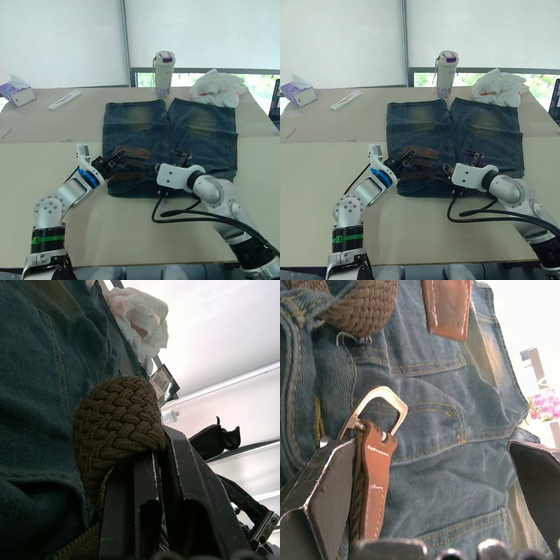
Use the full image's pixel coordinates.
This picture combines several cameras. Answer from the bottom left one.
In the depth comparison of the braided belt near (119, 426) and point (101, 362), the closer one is the braided belt near (119, 426).
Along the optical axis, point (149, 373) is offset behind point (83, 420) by 21 inches.
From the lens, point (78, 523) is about 6 inches away.
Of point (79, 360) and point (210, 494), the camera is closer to point (210, 494).
